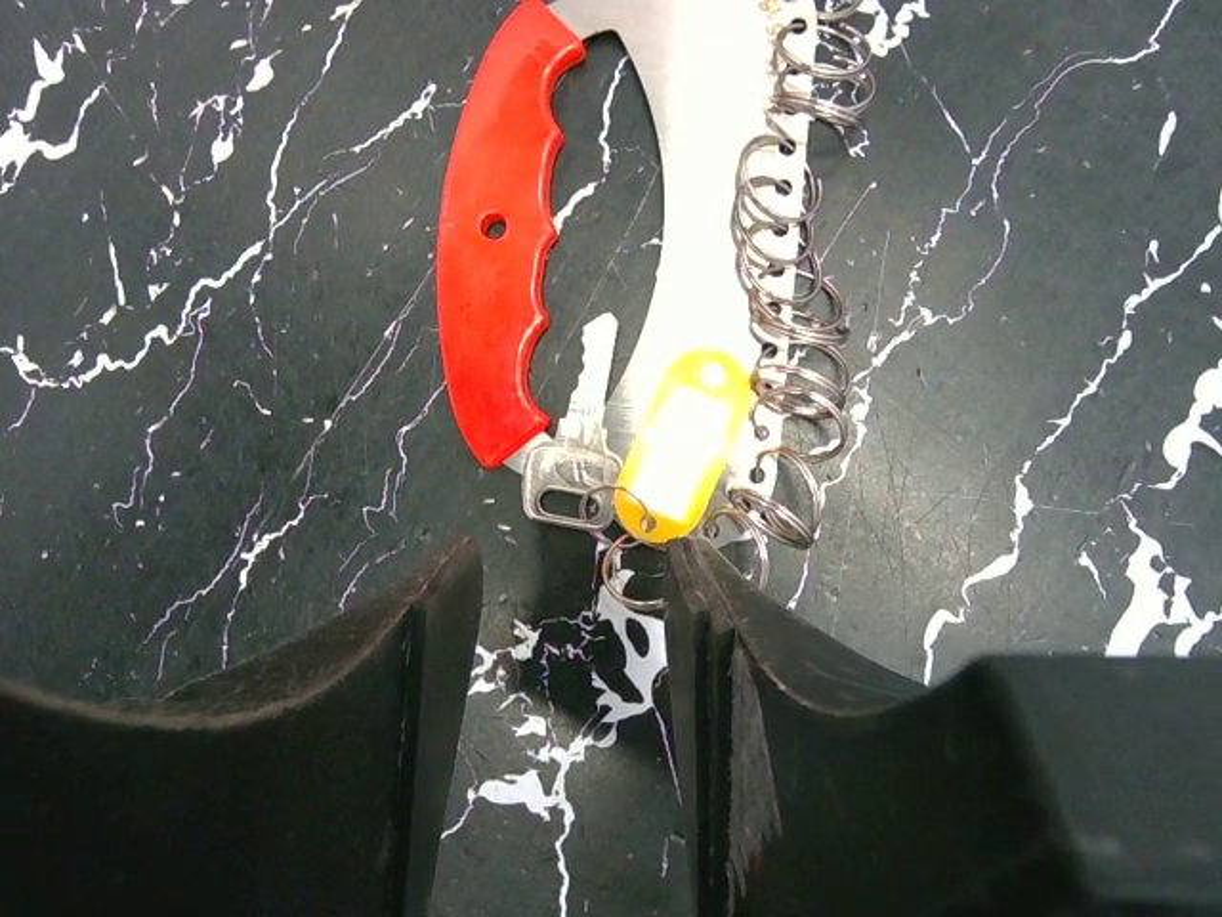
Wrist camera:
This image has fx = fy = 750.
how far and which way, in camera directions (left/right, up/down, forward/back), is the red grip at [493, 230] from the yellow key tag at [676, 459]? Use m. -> Left: 0.045 meters / up: 0.058 meters / forward: 0.013 meters
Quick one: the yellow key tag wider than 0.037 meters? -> No
